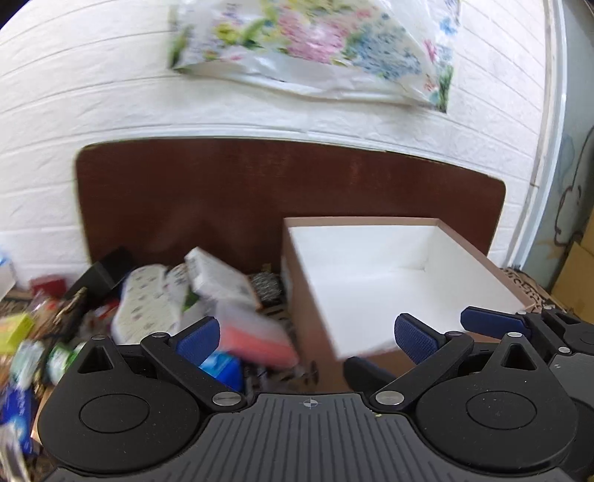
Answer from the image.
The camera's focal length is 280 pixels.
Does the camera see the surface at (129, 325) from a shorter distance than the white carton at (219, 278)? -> Yes.
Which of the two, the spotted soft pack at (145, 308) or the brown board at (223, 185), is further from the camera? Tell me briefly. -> The brown board, I'd say.
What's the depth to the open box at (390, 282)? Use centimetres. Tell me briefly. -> The camera is 50.7 centimeters from the open box at (390, 282).
